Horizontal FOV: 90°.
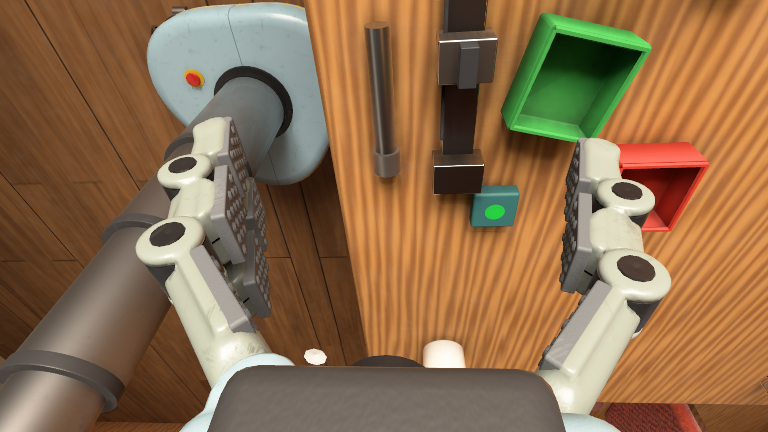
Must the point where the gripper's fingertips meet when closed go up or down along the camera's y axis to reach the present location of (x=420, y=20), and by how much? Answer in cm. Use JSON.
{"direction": "up", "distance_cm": 16.1}

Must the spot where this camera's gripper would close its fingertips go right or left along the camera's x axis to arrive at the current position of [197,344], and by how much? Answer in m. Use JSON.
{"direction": "left", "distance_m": 0.044}

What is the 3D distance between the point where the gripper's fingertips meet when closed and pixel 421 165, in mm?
321

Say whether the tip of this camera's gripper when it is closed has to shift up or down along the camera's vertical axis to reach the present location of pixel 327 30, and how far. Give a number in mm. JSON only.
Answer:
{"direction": "up", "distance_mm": 157}

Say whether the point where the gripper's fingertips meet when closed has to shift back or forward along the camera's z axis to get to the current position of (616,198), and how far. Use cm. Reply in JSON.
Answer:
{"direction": "back", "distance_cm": 3.7}

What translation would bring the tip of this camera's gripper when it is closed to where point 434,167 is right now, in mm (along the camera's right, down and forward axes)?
(47, -34, 276)

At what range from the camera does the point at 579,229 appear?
0.330 feet

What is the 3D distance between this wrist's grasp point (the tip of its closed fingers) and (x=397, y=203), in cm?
35.7

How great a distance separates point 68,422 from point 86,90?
4.087 feet

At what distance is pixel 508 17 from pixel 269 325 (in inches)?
81.66

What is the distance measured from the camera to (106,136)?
136.6 cm

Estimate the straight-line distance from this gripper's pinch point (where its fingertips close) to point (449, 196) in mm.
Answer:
354

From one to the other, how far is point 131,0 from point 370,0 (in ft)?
3.544

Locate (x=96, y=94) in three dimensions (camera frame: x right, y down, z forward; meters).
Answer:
(-0.943, -0.399, 1.262)

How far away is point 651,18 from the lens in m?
0.346

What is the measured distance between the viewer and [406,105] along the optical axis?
41.2 centimetres

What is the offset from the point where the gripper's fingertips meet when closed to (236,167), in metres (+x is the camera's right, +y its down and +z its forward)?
(-0.055, 0.004, -0.022)

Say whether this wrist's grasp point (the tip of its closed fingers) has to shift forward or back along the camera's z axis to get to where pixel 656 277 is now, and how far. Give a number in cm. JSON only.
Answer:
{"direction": "back", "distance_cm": 5.8}

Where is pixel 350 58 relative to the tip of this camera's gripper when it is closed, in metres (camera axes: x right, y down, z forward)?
(-0.041, -0.137, 0.237)

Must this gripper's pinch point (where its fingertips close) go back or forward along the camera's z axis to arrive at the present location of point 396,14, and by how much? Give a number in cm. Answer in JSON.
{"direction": "forward", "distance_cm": 20.9}
